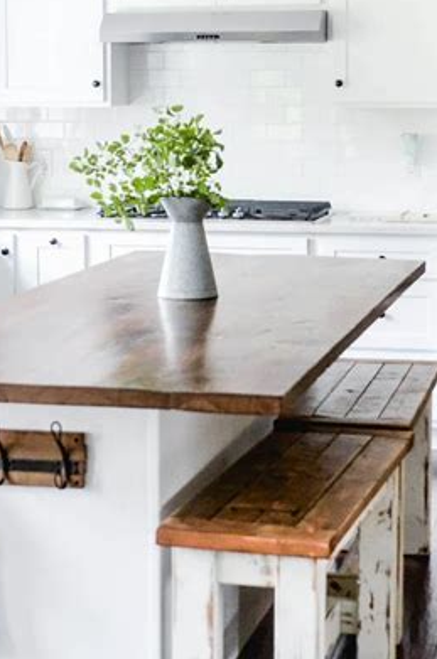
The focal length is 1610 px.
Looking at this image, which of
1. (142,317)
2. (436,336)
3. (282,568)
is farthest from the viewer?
(436,336)

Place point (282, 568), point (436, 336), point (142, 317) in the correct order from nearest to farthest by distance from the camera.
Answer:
1. point (282, 568)
2. point (142, 317)
3. point (436, 336)

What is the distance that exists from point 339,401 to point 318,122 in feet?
8.78

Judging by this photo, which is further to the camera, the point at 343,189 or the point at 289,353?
the point at 343,189

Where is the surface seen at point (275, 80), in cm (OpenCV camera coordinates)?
(25, -108, 695)

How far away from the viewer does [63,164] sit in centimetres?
724

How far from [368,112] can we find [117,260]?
203 centimetres

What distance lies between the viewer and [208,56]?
22.9ft

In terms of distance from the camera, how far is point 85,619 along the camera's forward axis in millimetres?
3460

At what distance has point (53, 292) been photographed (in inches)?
177

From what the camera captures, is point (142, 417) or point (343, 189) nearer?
point (142, 417)

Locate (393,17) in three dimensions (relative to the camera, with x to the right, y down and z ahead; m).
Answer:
(0.71, -1.26, 6.47)

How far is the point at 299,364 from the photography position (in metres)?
3.42

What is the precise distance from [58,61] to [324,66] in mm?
1142

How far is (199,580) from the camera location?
3.27 m

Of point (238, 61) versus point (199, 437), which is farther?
point (238, 61)

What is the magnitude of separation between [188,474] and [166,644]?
395 millimetres

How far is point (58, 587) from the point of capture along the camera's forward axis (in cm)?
347

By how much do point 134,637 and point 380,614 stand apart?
817 mm

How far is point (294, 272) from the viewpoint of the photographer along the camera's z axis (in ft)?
16.3

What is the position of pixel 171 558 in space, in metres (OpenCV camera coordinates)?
(-0.10, 0.48, 3.41)

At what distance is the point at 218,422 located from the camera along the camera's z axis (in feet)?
13.0

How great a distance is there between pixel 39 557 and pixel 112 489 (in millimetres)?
232
